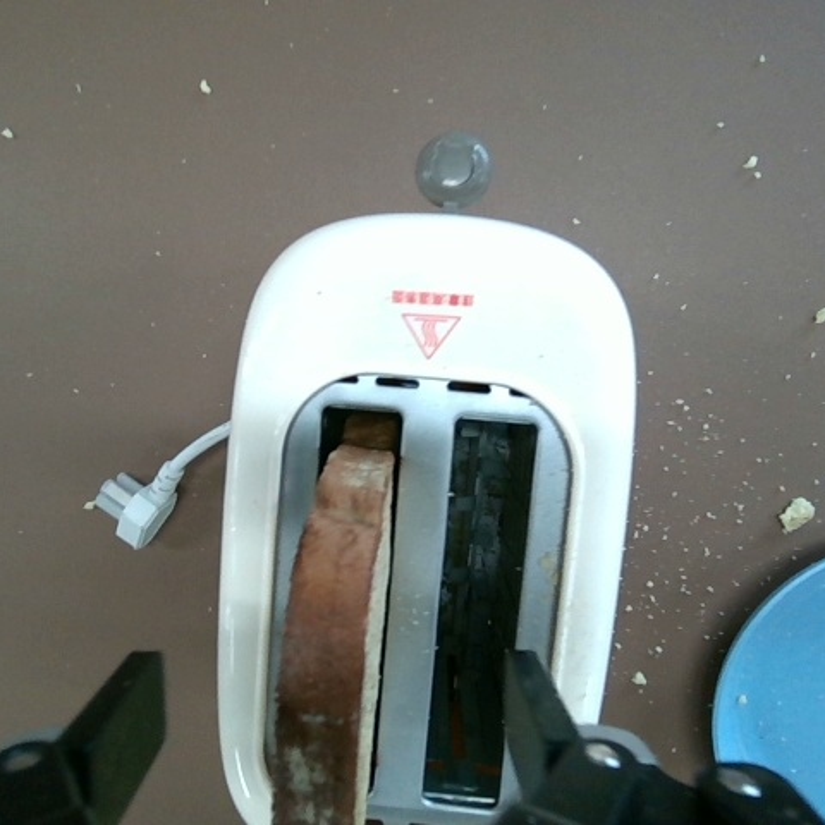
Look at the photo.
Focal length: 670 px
Is the fingertip distance to the bread slice shorter than 6 centimeters? (yes/no) yes
How far must the jaws travel forward to reach the level of the blue plate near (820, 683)? Give it in centimeters. Number only. 18.3
right of the claw: the blue plate? (yes/no) yes
